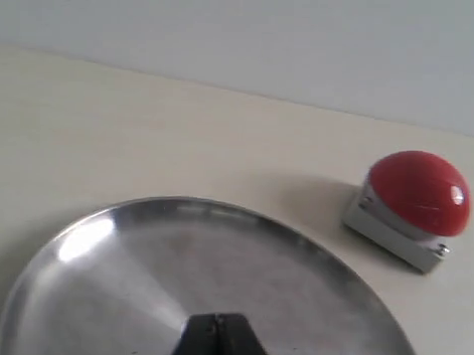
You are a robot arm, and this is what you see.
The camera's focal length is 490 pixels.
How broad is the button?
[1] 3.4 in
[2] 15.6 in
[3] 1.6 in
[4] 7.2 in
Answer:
1
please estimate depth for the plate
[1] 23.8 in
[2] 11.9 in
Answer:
2
